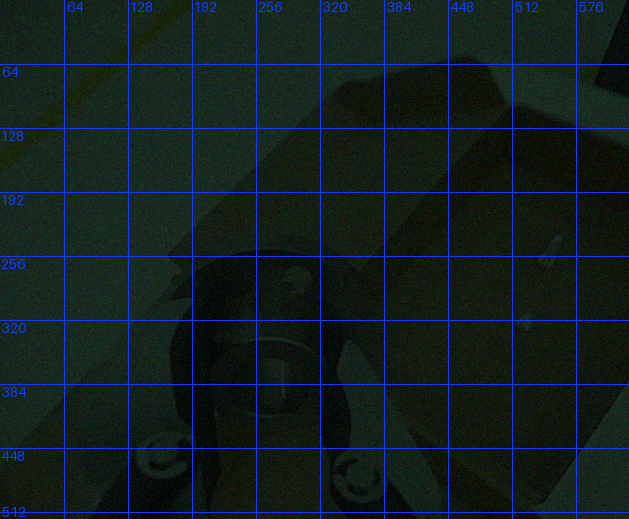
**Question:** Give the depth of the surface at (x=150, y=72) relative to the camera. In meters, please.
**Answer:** 1.941m.

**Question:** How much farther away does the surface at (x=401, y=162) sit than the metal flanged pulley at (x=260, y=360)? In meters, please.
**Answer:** Estimated 0.439m.

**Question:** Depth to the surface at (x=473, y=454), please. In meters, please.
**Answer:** 0.353m or so.

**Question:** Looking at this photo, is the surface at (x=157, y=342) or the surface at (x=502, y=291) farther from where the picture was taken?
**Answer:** The surface at (x=502, y=291) is the farther one.

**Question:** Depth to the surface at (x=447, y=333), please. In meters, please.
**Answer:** Close to 0.474m.

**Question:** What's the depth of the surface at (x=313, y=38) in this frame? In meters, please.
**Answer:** The camera is 1.918m from the surface at (x=313, y=38).

